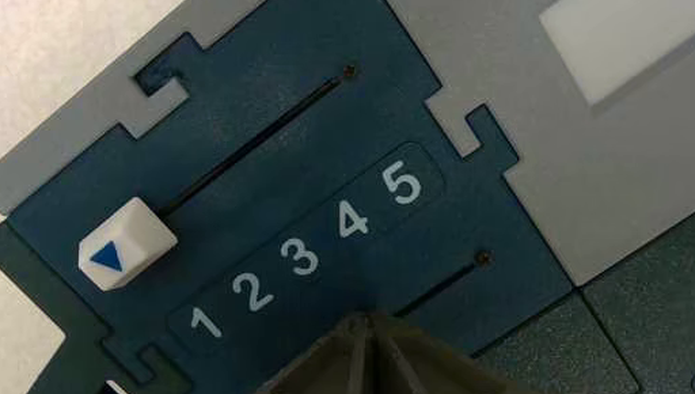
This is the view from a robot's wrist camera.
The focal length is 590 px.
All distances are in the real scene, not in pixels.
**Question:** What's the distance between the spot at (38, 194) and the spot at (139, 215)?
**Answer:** About 2.6cm apart.

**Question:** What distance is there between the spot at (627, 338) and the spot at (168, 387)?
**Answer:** approx 12.0cm

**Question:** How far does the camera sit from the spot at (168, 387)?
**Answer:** 14.8cm.

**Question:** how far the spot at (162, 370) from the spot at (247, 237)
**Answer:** Best guess: 4.3cm.

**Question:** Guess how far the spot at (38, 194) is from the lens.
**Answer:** Around 13.3cm.

